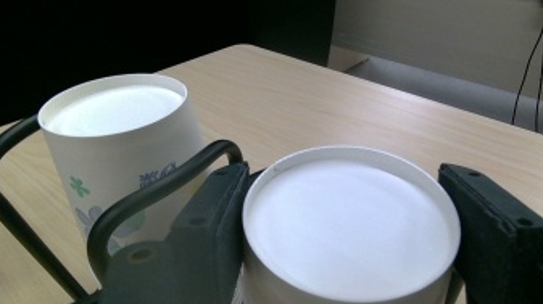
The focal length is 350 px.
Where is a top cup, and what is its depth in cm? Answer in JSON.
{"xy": [350, 246], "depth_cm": 7.7}
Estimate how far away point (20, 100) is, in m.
0.729
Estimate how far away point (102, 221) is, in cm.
10.8
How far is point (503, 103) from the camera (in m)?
1.362
